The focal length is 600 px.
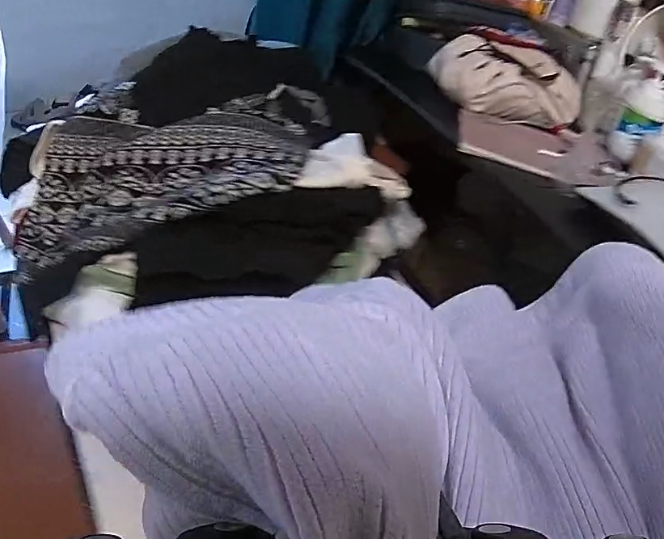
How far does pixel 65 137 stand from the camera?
2.540 ft

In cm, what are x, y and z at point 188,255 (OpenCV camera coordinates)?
(-16.0, -1.7, 65.8)

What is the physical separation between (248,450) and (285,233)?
1.975ft

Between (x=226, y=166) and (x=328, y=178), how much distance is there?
128 mm

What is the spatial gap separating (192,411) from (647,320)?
0.214 meters

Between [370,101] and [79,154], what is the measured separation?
490 mm

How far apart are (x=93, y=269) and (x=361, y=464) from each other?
639 mm

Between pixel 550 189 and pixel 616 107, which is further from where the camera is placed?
pixel 616 107

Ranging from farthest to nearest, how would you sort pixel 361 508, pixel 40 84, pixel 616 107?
pixel 40 84 → pixel 616 107 → pixel 361 508

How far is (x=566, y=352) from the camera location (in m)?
0.253

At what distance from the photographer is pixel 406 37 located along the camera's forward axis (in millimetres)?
1072

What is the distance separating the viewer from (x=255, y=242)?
2.233 ft

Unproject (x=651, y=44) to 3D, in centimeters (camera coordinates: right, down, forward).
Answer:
(57.3, -43.6, 94.6)

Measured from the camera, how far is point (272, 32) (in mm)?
1161

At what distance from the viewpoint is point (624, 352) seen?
9.33 inches

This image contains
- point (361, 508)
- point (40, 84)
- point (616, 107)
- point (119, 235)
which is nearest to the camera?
point (361, 508)

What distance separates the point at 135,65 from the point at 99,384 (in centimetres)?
88.2

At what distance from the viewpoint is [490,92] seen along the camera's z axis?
0.887 meters

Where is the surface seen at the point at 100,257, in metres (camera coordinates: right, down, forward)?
(-0.272, -0.020, 0.675)

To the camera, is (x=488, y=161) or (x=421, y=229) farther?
(x=421, y=229)

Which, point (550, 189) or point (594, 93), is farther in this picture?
point (594, 93)

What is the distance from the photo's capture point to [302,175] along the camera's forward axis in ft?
2.472

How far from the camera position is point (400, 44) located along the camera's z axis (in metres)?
1.084
